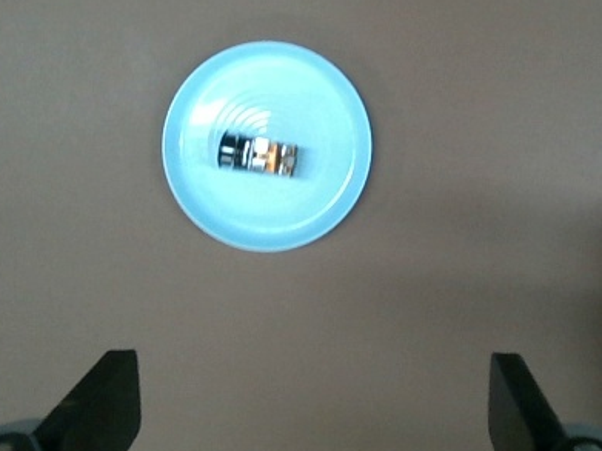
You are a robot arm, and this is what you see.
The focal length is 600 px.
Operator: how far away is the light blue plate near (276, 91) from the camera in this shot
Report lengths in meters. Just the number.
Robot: 0.545
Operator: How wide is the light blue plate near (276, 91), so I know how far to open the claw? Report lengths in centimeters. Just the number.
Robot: 18.7
